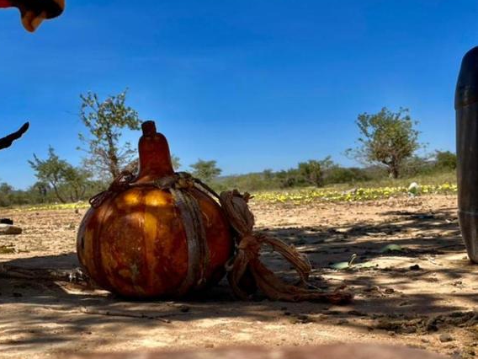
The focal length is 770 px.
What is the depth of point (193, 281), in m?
1.115
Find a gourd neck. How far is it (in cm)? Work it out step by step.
Pixel: (153, 154)
Edges: (151, 121), (155, 179)
Apparent size = √((155 - 151)² + (179 - 121)²) = 58 px
Real size ≈ 8.6 cm
Depth = focal length × real size / apparent size = 770 × 8.6 / 58 = 114.2 cm
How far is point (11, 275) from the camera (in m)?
1.248
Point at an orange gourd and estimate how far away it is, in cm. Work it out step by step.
Pixel: (155, 229)
Edges: (140, 297), (165, 138)
Apparent size = √((165 - 140)² + (297 - 138)²) = 161 px
Real size ≈ 22.9 cm
Depth = focal length × real size / apparent size = 770 × 22.9 / 161 = 109.5 cm
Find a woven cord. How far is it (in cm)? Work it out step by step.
Pixel: (260, 269)
Edges: (220, 200), (336, 302)
Apparent size = √((336 - 220)² + (302 - 200)²) = 154 px
Real size ≈ 22.7 cm
Depth = focal length × real size / apparent size = 770 × 22.7 / 154 = 113.5 cm
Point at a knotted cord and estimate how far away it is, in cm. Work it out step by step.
Pixel: (246, 242)
Edges: (120, 174), (340, 302)
Apparent size = √((340 - 120)² + (302 - 174)²) = 255 px
Real size ≈ 37.3 cm
Depth = focal length × real size / apparent size = 770 × 37.3 / 255 = 112.6 cm
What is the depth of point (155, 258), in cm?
108.8
